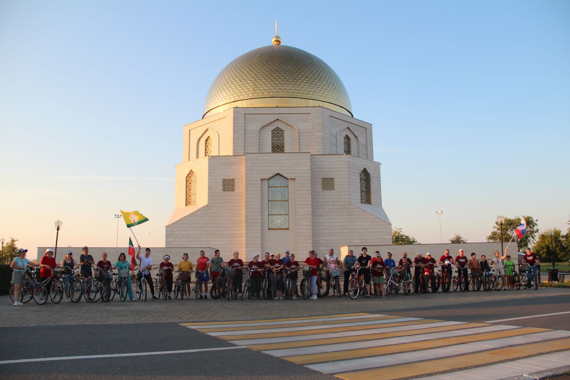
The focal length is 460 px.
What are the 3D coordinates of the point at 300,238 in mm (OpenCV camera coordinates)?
(876, 2662, 25453)

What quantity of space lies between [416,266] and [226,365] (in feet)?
37.1

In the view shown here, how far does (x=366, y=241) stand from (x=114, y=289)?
16.0m

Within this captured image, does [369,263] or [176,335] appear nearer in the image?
[176,335]

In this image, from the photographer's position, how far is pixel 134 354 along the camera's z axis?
5.37 m

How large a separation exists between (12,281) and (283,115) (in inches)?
766

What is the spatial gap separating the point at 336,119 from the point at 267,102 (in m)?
4.58

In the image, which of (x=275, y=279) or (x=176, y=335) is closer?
(x=176, y=335)

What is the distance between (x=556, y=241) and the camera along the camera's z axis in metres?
58.6

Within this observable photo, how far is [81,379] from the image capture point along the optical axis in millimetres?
4281

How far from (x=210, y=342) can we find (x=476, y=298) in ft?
30.3

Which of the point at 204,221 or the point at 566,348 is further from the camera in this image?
the point at 204,221

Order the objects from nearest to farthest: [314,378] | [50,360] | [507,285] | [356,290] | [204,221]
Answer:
[314,378] < [50,360] < [356,290] < [507,285] < [204,221]

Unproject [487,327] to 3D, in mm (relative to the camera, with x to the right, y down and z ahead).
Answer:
(3150, 2143, 7184)

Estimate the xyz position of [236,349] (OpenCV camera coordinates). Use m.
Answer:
(-0.59, 1.94, 5.63)

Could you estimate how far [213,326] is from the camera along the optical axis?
774cm

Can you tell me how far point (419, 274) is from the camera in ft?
49.4

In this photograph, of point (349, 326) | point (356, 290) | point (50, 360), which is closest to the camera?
point (50, 360)

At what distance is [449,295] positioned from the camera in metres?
14.1

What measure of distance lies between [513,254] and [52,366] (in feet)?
76.5

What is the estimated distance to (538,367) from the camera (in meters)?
4.60

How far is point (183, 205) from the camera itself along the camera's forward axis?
2891cm

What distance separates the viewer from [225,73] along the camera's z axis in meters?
31.7
